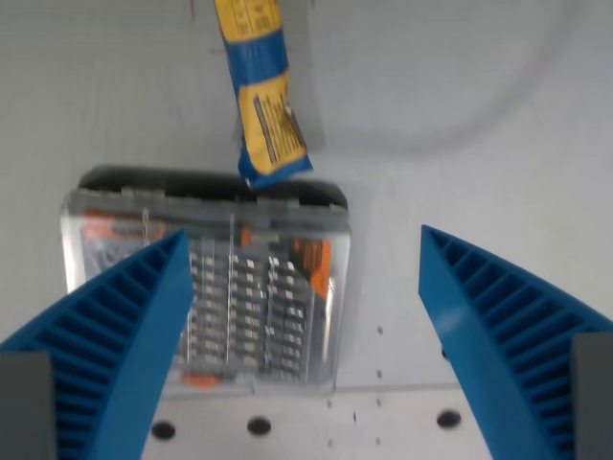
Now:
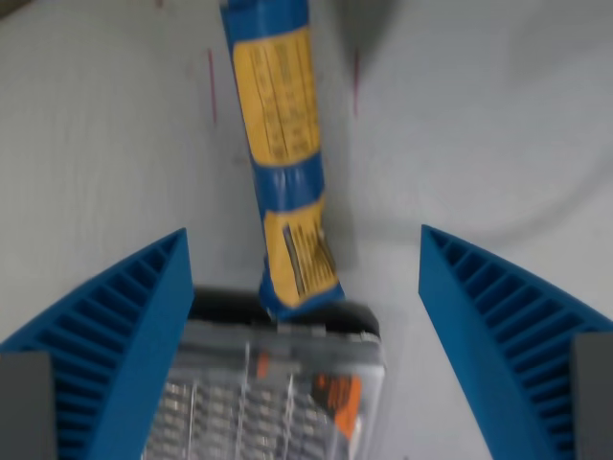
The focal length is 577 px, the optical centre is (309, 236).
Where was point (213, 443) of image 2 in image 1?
[208, 309]
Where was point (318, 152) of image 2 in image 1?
[280, 30]
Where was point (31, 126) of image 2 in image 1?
[39, 27]
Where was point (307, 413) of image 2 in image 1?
[288, 279]
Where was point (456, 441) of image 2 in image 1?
[422, 310]
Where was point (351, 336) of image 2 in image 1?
[321, 208]
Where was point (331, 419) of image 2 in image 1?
[308, 281]
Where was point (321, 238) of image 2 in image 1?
[288, 112]
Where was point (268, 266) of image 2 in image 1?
[244, 139]
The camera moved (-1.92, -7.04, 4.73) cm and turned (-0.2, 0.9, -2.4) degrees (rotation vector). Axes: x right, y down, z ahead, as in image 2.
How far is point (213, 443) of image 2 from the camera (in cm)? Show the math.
Same point in image 1: (208, 309)
Lens distortion: small
With the camera's turn undone = (208, 309) rotated by (0.2, -0.9, 2.4) degrees = (196, 303)
Disparity in y = 303 - 443 = -140 px
Pixels from centre = 303 - 236 = 67 px
Depth = (focal length * move down - pixels from centre * move ahead) / disparity = (577 * (-7.04) - 67 * 4.73) / (-140) = (-4062.08 - 316.91) / (-140) = -4378.99 / (-140) = 31.3 cm
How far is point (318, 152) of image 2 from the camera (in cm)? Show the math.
Same point in image 1: (280, 30)
Lens distortion: small
With the camera's turn undone = (280, 30) rotated by (0.2, -0.9, 2.4) degrees = (280, 26)
Disparity in y = 26 - 152 = -126 px
Pixels from centre = 26 - 236 = -210 px
Depth = (focal length * move down - pixels from centre * move ahead) / disparity = (577 * (-7.04) - (-210) * 4.73) / (-126) = (-4062.08 - (-993.3)) / (-126) = -3068.78 / (-126) = 24.4 cm
